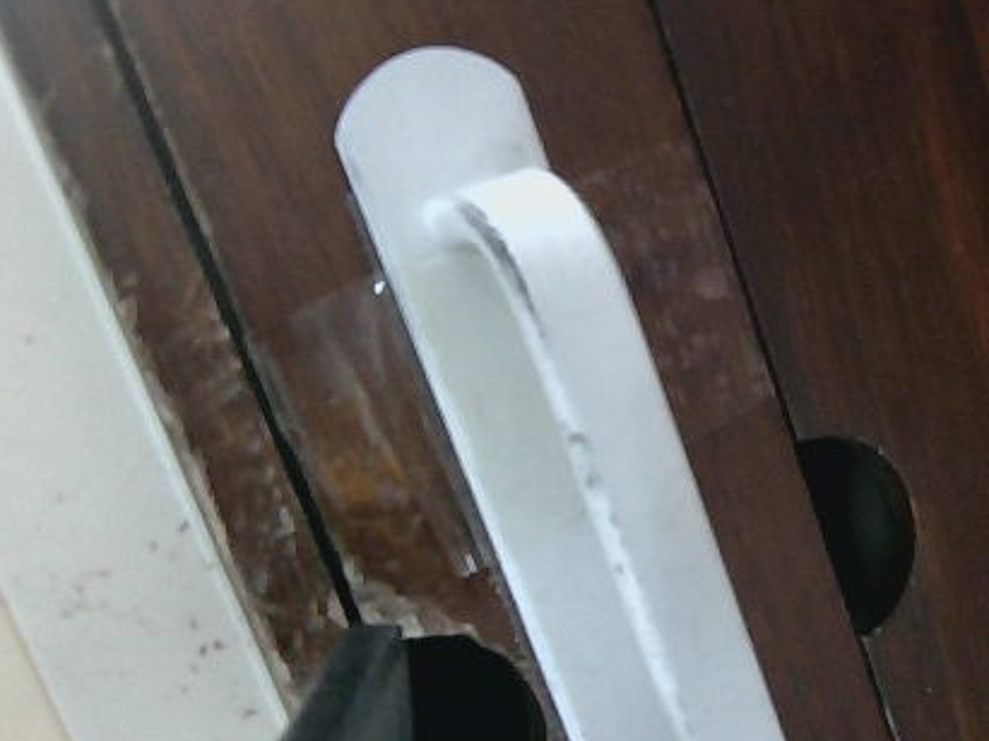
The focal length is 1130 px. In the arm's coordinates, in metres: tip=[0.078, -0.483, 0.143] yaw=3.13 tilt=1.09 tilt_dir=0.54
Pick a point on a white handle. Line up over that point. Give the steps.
White handle: pixel (494, 256)
Where the gripper would land: (743, 627)
Gap right in the picture ≈ -0.034 m
Gap up in the picture ≈ 0.051 m
Picture right, in the arm's axes = (cos(yaw), sin(yaw)) = (cos(3.13), sin(3.13)) = (-1.000, 0.012)
Picture up, in the arm's axes = (-sin(yaw), cos(yaw)) = (-0.012, -1.000)
Move = gap right * picture right + gap up * picture up = -0.034 * (-1.000, 0.012) + 0.051 * (-0.012, -1.000) = (0.033, -0.051) m
Goal = tip + move = (0.078, -0.483) + (0.033, -0.051) = (0.111, -0.534) m
Distance to move = sqrt(0.033^2 + (-0.051)^2) = 0.061 m
Lined up already (within 0.02 m)? 0.061 >= 0.02, so no
